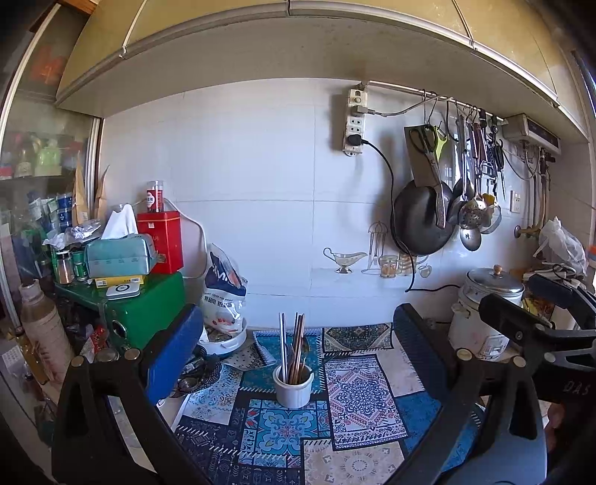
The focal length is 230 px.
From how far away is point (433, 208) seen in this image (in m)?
0.551

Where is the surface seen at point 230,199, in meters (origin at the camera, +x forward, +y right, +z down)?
(0.654, -0.204, -0.121)

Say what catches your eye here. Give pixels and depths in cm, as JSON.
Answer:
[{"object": "printed bag", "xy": [223, 294], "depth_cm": 59.0}, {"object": "tissue box", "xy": [119, 255], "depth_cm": 47.0}, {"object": "green box", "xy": [149, 309], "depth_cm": 47.1}, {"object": "red tin", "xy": [162, 242], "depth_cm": 59.7}, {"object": "white ribbed cup", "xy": [294, 388], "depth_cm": 41.7}, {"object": "patterned mat", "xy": [358, 395], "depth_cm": 47.6}]

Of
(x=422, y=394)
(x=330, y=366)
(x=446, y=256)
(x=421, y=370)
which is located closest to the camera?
(x=421, y=370)

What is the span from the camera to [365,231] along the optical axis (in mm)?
656

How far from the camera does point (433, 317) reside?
703 millimetres

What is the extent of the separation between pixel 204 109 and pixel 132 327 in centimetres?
65.6

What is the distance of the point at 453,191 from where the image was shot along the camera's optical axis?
566mm

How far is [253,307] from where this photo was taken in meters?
0.718

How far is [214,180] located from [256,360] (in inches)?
21.91

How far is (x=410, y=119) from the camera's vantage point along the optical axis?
0.577 meters

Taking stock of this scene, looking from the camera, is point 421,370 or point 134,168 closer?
point 421,370

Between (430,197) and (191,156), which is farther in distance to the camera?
(191,156)

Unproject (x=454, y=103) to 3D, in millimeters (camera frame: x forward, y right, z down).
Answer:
(497, 490, -429)

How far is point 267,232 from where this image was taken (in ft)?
2.194

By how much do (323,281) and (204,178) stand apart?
0.483 meters

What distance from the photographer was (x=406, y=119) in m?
0.578

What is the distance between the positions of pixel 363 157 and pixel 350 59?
0.288m
